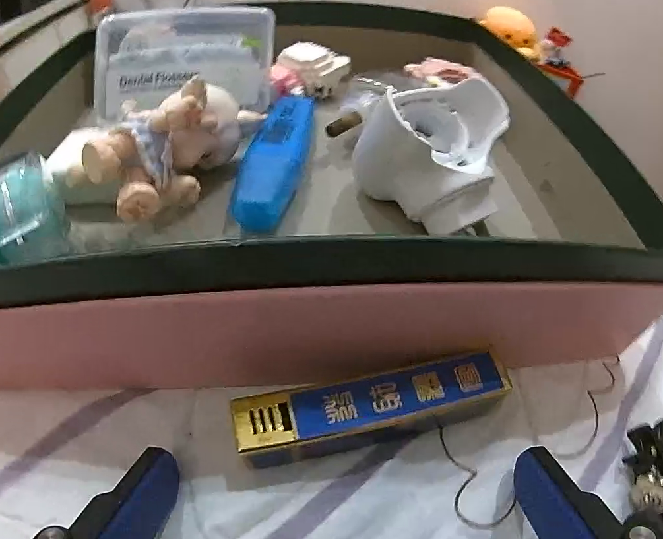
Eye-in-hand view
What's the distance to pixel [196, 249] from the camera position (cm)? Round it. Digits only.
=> 8
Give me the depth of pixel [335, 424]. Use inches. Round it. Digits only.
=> 4
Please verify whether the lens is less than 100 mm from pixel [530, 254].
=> Yes
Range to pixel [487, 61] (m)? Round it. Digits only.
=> 0.23
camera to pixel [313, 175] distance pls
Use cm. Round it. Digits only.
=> 18
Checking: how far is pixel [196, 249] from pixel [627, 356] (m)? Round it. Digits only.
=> 0.16
